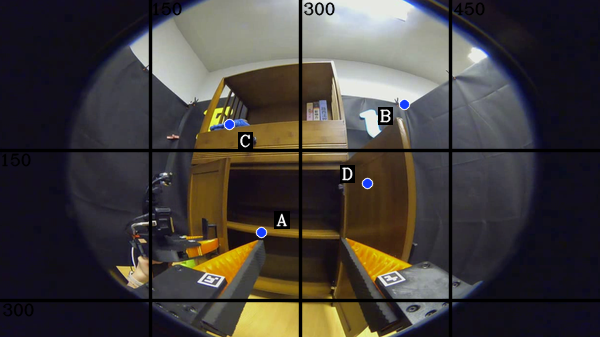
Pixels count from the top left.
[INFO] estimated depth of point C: 58.1 cm
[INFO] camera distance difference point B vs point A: 65.7 cm
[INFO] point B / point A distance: 156.6 cm
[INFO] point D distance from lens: 25.3 cm
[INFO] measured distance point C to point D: 57.2 cm
